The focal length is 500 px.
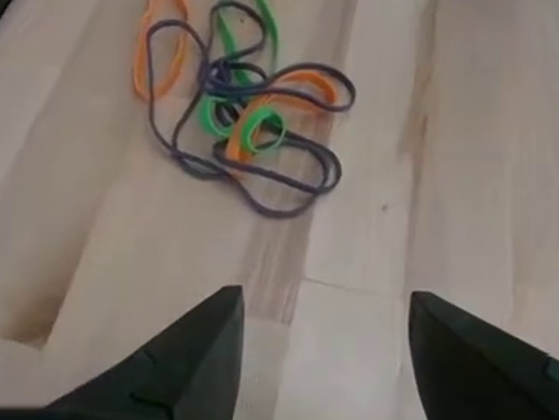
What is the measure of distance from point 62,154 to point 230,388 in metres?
0.179

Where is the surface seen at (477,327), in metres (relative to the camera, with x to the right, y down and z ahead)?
(0.034, 0.020, 0.085)

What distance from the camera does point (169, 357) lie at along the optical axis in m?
0.070

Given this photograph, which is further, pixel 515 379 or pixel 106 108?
pixel 106 108

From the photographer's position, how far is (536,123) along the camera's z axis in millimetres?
261

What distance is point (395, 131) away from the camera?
25.2cm

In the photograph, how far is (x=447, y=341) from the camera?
0.084 meters

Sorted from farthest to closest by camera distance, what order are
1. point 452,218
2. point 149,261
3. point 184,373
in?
point 452,218 > point 149,261 > point 184,373

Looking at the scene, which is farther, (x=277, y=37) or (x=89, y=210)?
(x=277, y=37)

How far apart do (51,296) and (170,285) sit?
0.048 m

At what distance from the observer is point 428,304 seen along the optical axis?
97mm

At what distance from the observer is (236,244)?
22.0 centimetres

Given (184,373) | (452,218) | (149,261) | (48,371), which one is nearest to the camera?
(184,373)

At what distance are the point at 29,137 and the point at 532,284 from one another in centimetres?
24.2

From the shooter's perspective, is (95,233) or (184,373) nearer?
(184,373)

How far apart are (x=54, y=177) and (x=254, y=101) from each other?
99 millimetres

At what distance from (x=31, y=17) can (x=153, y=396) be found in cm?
26.7

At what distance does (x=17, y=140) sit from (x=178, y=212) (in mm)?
85

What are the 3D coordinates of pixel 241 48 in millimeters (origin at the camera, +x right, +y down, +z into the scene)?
(-20, -86, 267)

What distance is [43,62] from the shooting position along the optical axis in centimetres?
25.3

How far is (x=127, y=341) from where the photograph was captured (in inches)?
7.81

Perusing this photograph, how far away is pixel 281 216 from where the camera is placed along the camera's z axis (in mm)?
227

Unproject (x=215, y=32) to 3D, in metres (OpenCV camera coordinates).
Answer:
(-0.035, -0.095, 0.270)
